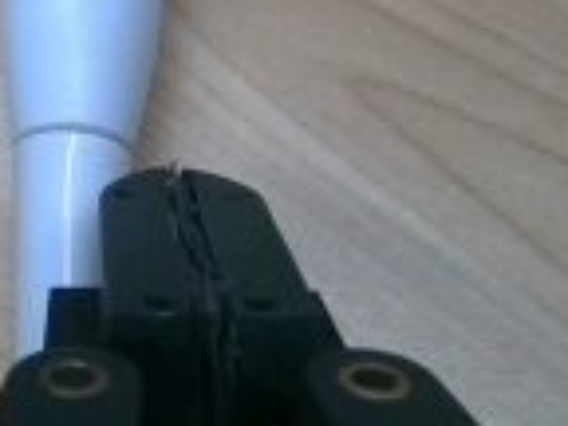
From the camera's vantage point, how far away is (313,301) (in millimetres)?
80

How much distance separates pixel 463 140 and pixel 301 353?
60mm

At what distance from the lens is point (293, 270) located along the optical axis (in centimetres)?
8.5

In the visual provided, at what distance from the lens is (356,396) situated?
2.81 inches

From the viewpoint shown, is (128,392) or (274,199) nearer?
(128,392)

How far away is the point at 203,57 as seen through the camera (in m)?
0.132

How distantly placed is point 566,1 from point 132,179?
75 millimetres

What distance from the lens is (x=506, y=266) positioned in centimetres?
12.3

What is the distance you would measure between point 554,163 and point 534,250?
0.043ft

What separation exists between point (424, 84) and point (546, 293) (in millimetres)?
34

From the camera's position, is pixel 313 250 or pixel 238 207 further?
pixel 313 250

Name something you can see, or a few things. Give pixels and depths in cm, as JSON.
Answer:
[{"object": "rod", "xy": [84, 9], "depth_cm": 12.0}]

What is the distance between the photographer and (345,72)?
0.434 ft

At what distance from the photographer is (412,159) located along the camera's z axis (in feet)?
0.420

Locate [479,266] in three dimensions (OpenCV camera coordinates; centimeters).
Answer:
(2.5, 0.7, 12.3)

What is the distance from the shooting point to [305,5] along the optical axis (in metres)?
0.136

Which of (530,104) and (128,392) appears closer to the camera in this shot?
(128,392)

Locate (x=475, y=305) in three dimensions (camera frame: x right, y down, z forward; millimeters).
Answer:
(24, 12, 121)
